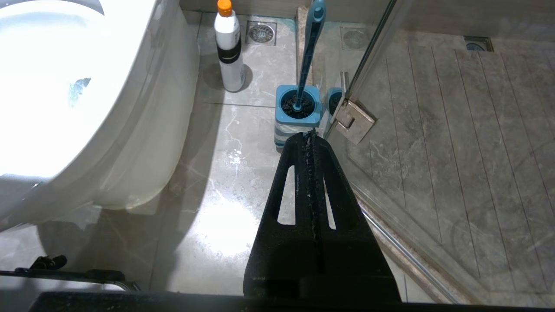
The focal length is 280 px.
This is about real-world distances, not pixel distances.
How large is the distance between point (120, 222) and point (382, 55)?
2.238 feet

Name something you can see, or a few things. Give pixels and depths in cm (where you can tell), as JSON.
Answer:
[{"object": "orange cap", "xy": [225, 8]}, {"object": "small blue pool", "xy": [79, 86]}, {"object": "brush holder", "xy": [298, 105], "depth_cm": 64.6}]

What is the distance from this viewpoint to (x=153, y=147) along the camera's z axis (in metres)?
0.583

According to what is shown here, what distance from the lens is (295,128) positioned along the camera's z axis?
0.637m

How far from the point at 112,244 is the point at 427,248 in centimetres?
73.7

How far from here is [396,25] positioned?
308 millimetres

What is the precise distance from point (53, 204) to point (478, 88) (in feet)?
1.759

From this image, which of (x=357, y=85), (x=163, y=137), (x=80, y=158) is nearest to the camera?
(x=80, y=158)

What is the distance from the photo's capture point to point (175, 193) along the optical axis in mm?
713

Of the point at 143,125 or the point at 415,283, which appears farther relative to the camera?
the point at 415,283

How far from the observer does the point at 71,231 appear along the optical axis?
670 mm

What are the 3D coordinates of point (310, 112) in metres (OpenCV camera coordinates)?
(0.074, -0.105, 0.647)

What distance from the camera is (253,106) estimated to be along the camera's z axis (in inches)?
32.46

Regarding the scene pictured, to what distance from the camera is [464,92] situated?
32.5 cm

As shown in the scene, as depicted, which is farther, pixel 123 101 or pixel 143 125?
pixel 143 125

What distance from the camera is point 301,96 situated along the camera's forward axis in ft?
2.013

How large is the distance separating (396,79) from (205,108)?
0.576 m

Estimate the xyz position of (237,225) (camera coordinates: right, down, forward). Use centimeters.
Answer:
(-10.1, 16.8, 69.5)
